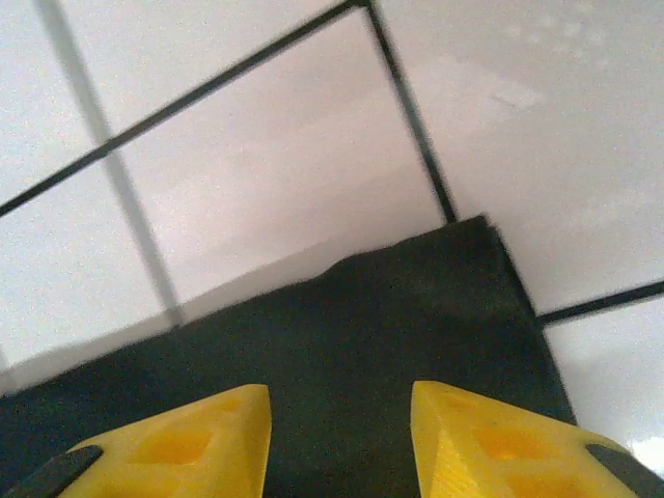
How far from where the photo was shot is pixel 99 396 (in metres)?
0.16

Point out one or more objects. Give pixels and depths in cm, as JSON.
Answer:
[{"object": "black t-shirt", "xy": [395, 322], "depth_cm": 12.3}]

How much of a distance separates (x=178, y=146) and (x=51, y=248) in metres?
0.07

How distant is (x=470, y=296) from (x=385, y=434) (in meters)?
0.05

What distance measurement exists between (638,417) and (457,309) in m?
0.05

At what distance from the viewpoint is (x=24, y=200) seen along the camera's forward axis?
0.520ft

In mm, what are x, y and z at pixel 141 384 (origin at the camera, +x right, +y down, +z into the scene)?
(-71, 49, 152)

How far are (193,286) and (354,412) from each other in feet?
0.23

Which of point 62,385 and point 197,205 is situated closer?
point 197,205

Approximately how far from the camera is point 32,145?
0.501 feet

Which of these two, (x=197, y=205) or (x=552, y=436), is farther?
(x=197, y=205)

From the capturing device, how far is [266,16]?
0.393 feet

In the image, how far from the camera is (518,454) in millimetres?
70

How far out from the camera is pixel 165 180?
13.8 cm

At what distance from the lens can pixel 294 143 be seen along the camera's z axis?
12.3 cm

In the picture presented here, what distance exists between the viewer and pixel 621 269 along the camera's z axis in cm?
10.3

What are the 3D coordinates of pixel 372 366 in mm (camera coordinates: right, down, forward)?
(13, 35, 127)
